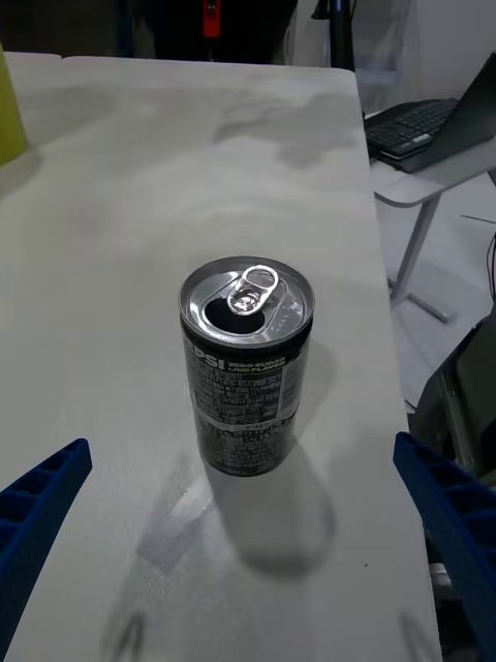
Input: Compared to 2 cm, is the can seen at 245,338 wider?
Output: yep
